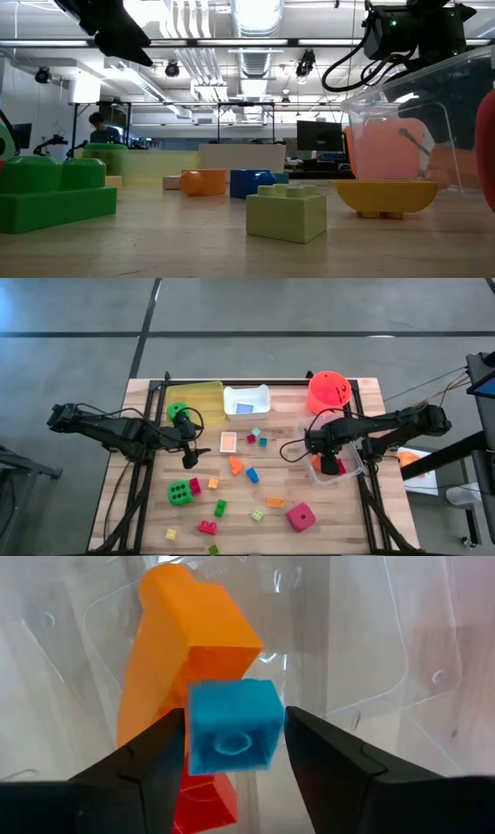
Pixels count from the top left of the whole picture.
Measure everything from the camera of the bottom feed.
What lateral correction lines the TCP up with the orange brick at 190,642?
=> left 0.7 inches
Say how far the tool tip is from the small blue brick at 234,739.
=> approx. 0.7 inches
